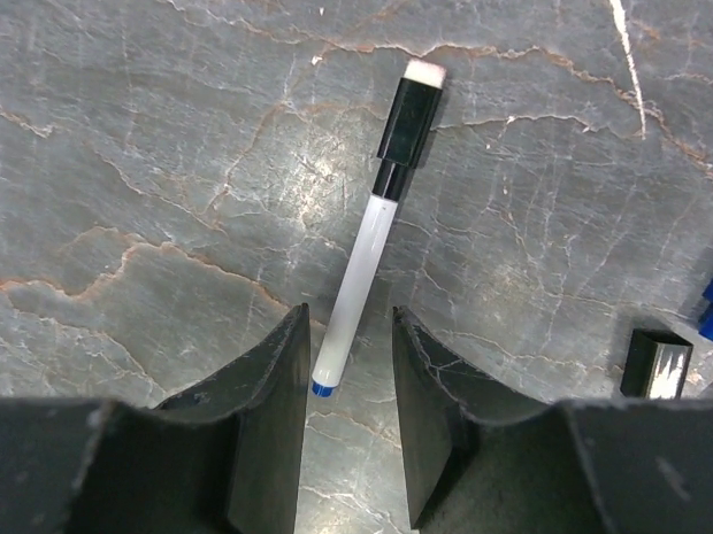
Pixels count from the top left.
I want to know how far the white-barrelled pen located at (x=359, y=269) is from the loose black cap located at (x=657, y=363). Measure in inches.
Roughly 3.7in.

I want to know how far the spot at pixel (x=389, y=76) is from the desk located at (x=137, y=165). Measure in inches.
Roughly 3.6in.

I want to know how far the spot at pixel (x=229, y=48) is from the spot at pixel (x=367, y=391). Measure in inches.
Roughly 4.9in.

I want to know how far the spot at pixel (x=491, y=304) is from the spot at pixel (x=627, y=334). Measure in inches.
Roughly 1.7in.

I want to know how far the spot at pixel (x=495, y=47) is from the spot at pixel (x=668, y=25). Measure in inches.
Roughly 1.9in.

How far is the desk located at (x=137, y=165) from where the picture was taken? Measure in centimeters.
It's 15.7cm away.

